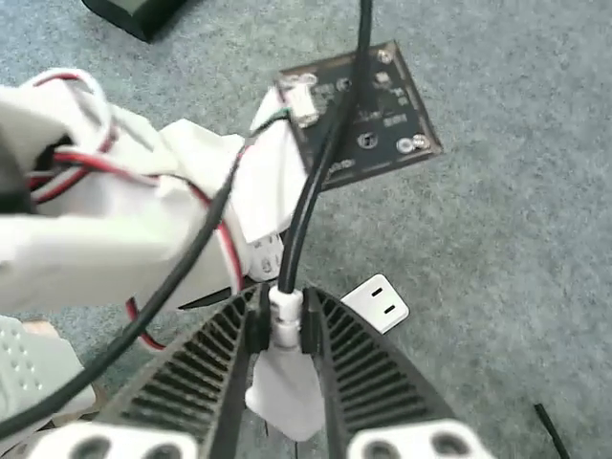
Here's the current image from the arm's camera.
**Question:** Tell which is farther away: point (386, 387) or the white outlet block @ (375, 302).
A) point (386, 387)
B) the white outlet block @ (375, 302)
**Answer:** B) the white outlet block @ (375, 302)

**Question:** Tell which is farther away: point (332, 350) or point (106, 16).
A) point (332, 350)
B) point (106, 16)
**Answer:** B) point (106, 16)

**Question:** need distance point (106, 16) to the white outlet block @ (375, 302)
A) 316 mm
B) 1368 mm
C) 658 mm
**Answer:** A) 316 mm

**Question:** Report the depth value at point (210, 94).
A) 507 mm
B) 731 mm
C) 351 mm
D) 243 mm
**Answer:** C) 351 mm

**Question:** Report the point-to-point distance between point (210, 94) and point (466, 107).
A) 305 mm
B) 206 mm
**Answer:** B) 206 mm

**Question:** Tell me the distance from the camera to point (466, 107).
A) 214 mm
B) 131 mm
C) 349 mm
**Answer:** C) 349 mm

**Question:** What is the true 3D distance from point (386, 387) to point (332, 350)?
A) 19 mm
B) 182 mm
C) 85 mm
D) 40 mm
**Answer:** A) 19 mm

**Question:** depth of point (325, 19)
A) 189 mm
B) 392 mm
**Answer:** B) 392 mm

